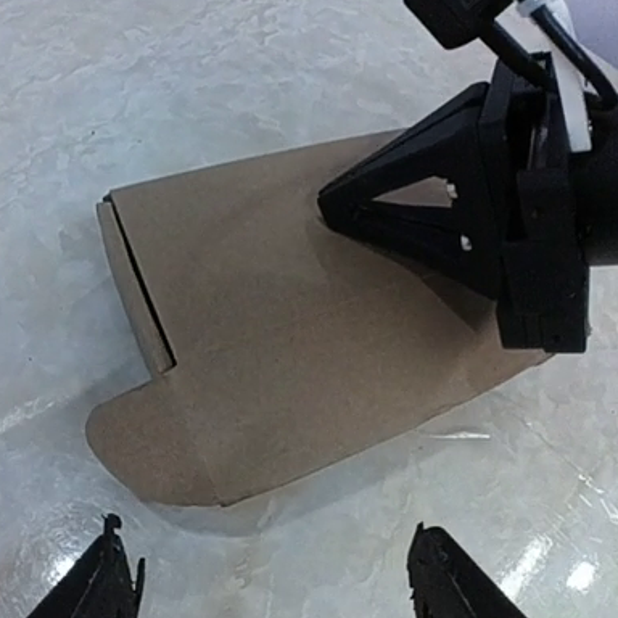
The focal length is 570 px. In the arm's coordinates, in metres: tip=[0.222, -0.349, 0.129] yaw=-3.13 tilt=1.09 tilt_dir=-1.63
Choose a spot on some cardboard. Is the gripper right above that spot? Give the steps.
Cardboard: at (296, 346)
Going straight down, the gripper lands at: (229, 599)
Gap right in the picture ≈ 0.018 m
Gap up in the picture ≈ 0.080 m
Picture right, in the arm's axes = (cos(yaw), sin(yaw)) = (cos(-3.13), sin(-3.13)) = (-1.000, -0.012)
Picture up, in the arm's axes = (-sin(yaw), cos(yaw)) = (0.012, -1.000)
Move = gap right · picture right + gap up · picture up = 0.018 · (-1.000, -0.012) + 0.080 · (0.012, -1.000) = (-0.017, -0.080) m
Goal = tip + move = (0.222, -0.349) + (-0.017, -0.080) = (0.205, -0.429) m
Distance to move = √((-0.017)² + (-0.080)²) = 0.082 m
Lined up (within 0.02 m)? 0.082 ≥ 0.02, so no
